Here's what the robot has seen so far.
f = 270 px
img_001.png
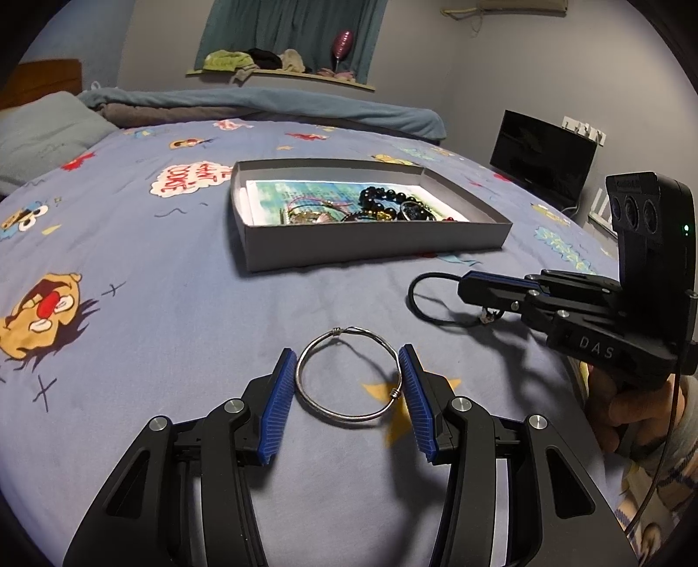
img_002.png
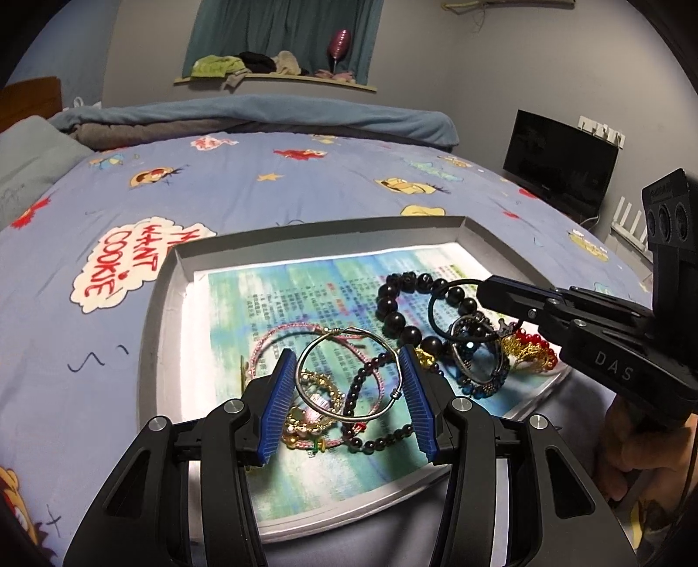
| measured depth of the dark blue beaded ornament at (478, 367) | 16 centimetres. |
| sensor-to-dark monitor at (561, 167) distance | 102 centimetres. |
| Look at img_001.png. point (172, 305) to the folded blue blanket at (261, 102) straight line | 110 centimetres. |
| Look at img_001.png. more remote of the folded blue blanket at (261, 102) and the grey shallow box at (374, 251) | The folded blue blanket. |
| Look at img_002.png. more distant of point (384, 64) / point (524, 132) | Point (384, 64). |
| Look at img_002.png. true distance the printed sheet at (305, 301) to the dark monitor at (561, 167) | 161 centimetres. |
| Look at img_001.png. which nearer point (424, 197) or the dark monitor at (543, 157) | Point (424, 197). |
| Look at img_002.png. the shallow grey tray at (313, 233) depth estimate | 22 centimetres. |
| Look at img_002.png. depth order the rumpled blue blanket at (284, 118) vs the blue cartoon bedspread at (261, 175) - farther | The rumpled blue blanket. |
